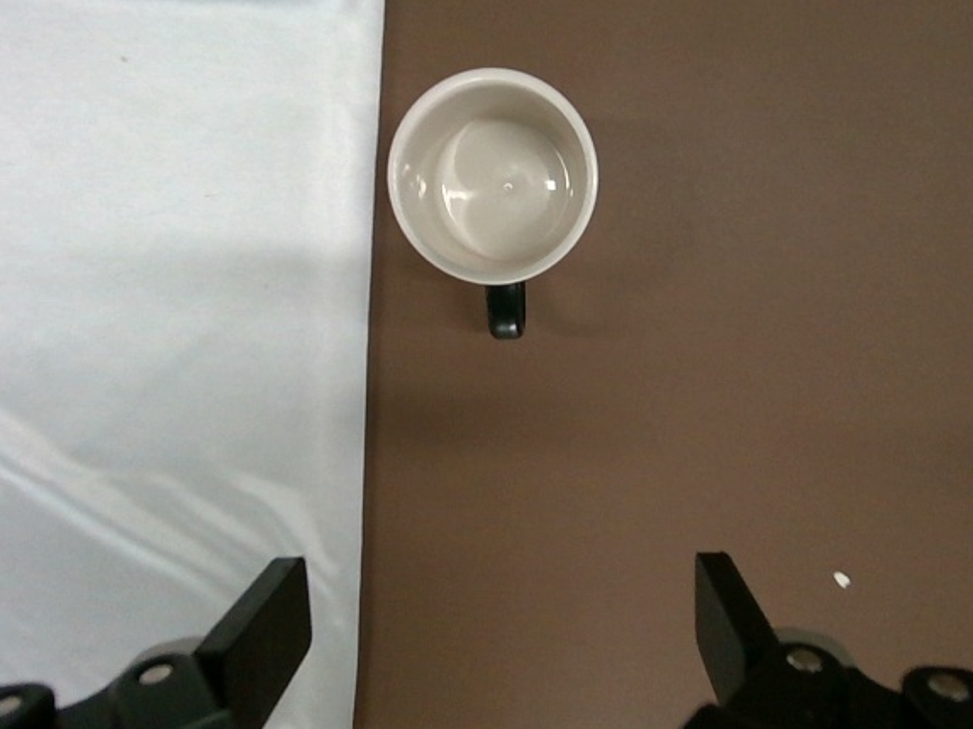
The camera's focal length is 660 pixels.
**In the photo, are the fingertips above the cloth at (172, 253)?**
no

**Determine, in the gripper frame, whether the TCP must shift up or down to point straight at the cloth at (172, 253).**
up

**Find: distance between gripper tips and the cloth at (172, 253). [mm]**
300 millimetres

